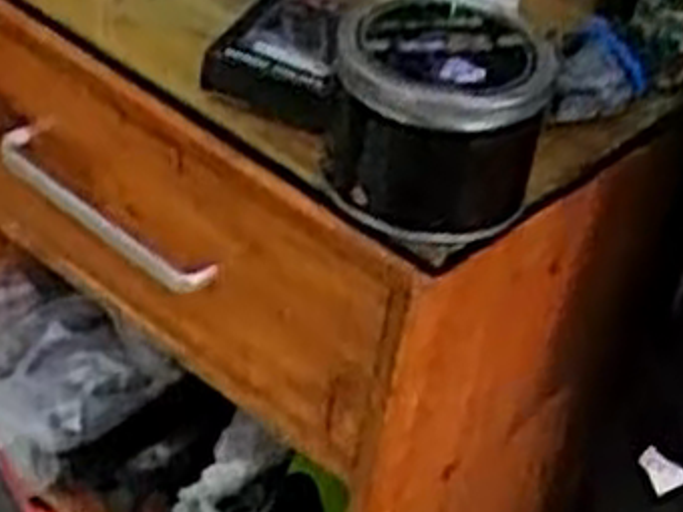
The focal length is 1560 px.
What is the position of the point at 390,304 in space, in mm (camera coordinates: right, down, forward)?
(29, 29, 944)

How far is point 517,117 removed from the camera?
0.921 m

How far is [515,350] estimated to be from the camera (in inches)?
44.63

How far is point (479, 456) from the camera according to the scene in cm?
116.3

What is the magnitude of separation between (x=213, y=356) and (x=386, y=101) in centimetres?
28.7

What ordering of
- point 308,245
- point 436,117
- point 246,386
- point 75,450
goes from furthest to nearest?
point 75,450 > point 246,386 > point 308,245 > point 436,117

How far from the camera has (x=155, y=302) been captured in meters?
1.117

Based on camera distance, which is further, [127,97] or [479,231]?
[127,97]

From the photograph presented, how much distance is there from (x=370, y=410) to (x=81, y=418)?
411 millimetres

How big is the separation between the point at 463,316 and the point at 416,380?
0.052 metres

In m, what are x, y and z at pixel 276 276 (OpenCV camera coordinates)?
(-0.044, 0.013, 1.046)

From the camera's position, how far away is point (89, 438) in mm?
1324

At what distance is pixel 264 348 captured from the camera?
1.086m

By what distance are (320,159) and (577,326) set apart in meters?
0.325

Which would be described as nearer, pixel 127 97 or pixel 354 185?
pixel 354 185

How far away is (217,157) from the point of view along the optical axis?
1034mm

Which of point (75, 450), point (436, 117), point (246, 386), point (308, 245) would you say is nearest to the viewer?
point (436, 117)

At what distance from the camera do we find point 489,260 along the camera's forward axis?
3.245 ft

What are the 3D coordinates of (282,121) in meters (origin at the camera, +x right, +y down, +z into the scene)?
(-0.039, -0.088, 1.017)

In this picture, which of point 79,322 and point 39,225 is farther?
point 79,322

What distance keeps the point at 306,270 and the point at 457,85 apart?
17.8 centimetres

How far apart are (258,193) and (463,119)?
17.2cm

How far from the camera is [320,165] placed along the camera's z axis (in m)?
0.983
